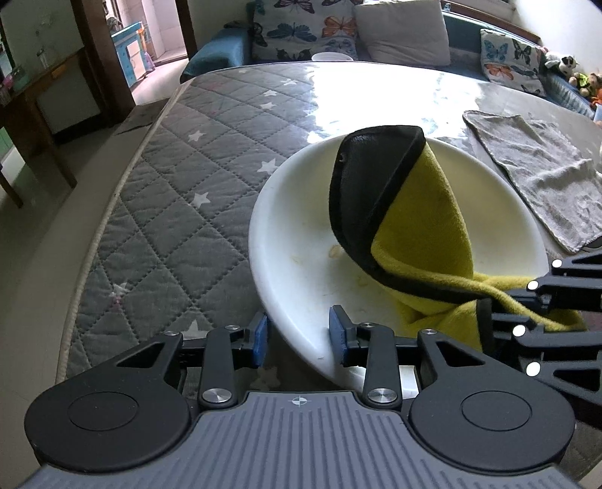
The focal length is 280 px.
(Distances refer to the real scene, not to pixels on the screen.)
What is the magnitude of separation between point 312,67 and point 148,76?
2961 mm

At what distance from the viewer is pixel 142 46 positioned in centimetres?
213.0

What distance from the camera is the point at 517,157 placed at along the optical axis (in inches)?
11.29

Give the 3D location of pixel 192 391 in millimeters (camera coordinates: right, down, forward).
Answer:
(-67, 90, 151)

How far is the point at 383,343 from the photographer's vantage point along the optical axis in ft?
0.290

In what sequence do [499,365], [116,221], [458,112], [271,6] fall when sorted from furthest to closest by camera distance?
1. [271,6]
2. [458,112]
3. [116,221]
4. [499,365]

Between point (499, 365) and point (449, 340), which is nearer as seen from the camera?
point (499, 365)

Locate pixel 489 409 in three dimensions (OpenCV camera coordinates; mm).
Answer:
(45, 38, 46)

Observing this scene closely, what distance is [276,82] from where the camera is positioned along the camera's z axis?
15.90 inches

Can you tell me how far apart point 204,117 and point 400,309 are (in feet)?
1.137

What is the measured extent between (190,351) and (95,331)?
164 millimetres

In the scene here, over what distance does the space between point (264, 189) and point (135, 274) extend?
0.435ft

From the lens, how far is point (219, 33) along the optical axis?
115.3 cm

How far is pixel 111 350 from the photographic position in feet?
0.563

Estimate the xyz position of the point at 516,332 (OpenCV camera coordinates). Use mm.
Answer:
(112, 44, 108)

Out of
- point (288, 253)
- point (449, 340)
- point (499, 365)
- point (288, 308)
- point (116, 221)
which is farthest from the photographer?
point (116, 221)

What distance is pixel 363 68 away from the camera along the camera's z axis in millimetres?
435

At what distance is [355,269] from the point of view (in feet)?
0.654

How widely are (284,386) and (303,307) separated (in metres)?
0.052

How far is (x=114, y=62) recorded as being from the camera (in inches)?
57.20

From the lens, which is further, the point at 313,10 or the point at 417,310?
the point at 313,10

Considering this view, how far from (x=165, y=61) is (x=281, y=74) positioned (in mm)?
3323

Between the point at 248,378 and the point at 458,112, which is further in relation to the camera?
the point at 458,112
